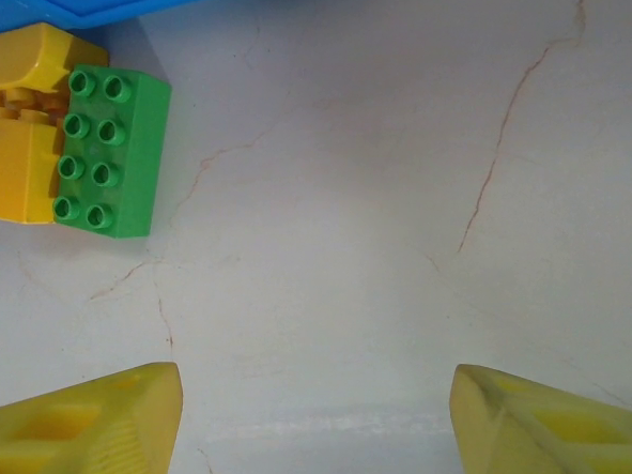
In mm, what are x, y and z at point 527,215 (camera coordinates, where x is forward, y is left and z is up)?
(140, -70, 7)

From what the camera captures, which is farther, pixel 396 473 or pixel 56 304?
pixel 56 304

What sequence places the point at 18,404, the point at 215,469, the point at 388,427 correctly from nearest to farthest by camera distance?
the point at 18,404
the point at 388,427
the point at 215,469

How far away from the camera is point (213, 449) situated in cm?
17.7

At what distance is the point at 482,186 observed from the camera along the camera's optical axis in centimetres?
14.3

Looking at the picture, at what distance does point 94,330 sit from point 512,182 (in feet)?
0.60

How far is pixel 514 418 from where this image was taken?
6.8 centimetres

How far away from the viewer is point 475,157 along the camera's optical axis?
0.14m

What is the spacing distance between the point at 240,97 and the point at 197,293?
0.08m

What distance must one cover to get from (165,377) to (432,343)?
98mm

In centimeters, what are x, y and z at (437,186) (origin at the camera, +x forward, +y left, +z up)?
(14.7, -4.2, 1.8)

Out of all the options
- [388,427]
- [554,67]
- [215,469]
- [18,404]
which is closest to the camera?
[18,404]

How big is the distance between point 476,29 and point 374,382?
12.9 centimetres

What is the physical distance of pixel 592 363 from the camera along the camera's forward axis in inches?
5.41

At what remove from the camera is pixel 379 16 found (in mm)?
148

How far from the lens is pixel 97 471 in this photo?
60 millimetres

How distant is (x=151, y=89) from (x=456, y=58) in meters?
0.11

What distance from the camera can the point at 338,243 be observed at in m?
0.16

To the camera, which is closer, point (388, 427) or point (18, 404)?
point (18, 404)

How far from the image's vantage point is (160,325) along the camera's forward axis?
0.18 meters

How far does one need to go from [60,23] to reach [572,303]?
0.20 metres

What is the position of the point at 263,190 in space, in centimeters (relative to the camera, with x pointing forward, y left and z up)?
(16.4, 2.0, 1.8)

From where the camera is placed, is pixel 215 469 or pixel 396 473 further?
pixel 215 469
